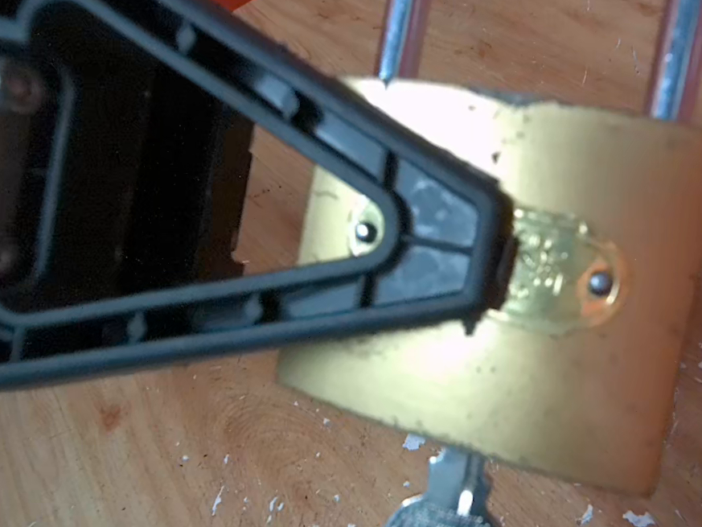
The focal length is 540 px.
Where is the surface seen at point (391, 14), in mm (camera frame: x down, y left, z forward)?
(-34, -7, 81)

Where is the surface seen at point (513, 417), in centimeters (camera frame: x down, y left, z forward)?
(1.9, -2.1, 6.8)

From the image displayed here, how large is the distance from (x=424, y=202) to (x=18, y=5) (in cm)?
6.0

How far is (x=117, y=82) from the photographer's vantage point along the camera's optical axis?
0.290 feet

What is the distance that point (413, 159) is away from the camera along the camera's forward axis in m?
0.068

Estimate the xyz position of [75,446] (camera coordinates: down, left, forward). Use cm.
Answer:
(9.2, 14.2, 32.0)

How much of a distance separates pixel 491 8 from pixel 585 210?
45.6cm

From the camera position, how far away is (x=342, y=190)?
0.079m

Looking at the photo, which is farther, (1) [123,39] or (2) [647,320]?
(1) [123,39]

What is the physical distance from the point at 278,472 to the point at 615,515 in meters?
0.154

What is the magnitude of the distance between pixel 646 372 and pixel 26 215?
87 millimetres

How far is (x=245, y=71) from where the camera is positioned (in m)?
0.077

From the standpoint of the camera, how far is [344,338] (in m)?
0.073

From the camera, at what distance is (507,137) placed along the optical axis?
6.8 centimetres

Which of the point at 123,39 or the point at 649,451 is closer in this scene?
the point at 649,451

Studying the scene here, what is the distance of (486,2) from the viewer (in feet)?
1.548

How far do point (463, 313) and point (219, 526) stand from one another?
235mm

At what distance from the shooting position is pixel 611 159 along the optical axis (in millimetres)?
63

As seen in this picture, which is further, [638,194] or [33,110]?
[33,110]

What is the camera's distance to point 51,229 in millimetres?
84
